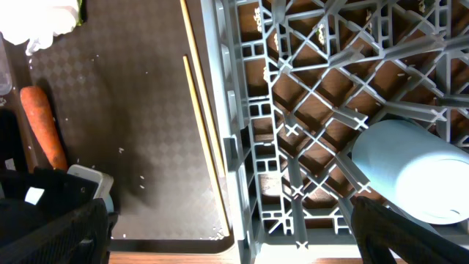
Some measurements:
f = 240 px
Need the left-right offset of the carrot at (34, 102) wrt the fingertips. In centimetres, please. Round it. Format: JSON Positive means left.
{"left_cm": 27}
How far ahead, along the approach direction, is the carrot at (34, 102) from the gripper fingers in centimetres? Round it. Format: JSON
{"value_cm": 23}
